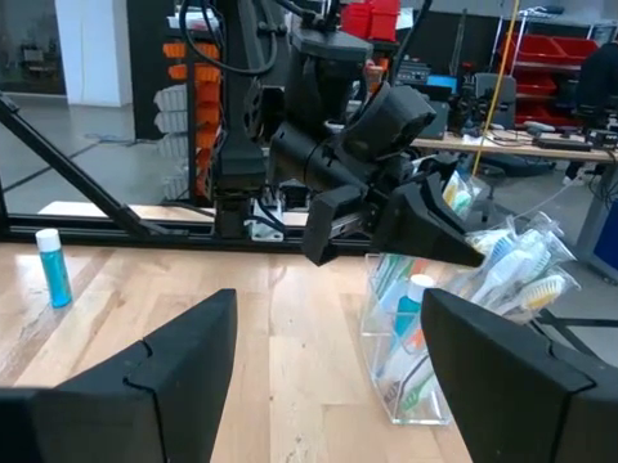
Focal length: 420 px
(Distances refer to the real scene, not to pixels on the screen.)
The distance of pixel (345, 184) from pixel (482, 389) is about 0.3 metres.
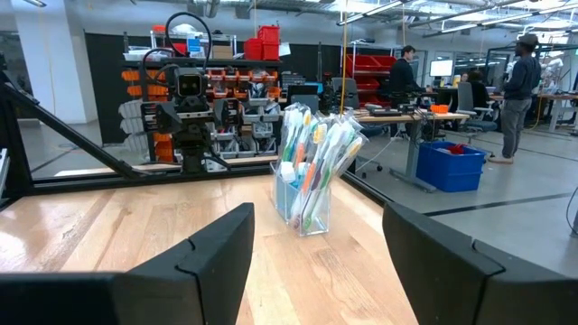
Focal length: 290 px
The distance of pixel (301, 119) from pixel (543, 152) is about 5.4 metres.
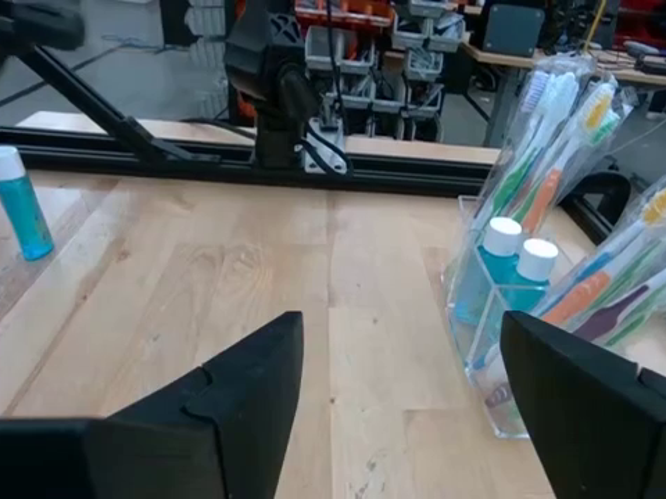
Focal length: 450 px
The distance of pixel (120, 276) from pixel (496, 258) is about 0.3 metres.
